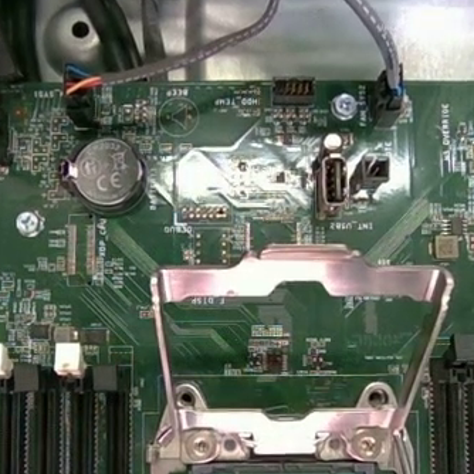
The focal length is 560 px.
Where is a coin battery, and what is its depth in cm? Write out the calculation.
Location: (105, 176)
Opposite edges: (78, 147), (138, 203)
Apparent size = √((138 - 78)² + (203 - 147)²) = 82 px
Physical size ≈ 2.4 cm
Distance from the camera = focal length · physical size / apparent size = 560 · 2.4 / 82 = 16.4 cm
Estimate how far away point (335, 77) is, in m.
0.18
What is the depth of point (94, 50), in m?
0.19
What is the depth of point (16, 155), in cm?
17.0
